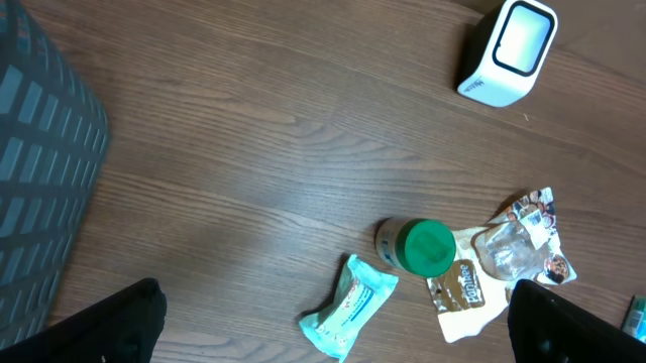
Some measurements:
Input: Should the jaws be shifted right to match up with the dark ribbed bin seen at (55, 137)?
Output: No
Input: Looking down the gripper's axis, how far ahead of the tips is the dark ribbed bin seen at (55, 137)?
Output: 17.0 cm forward.
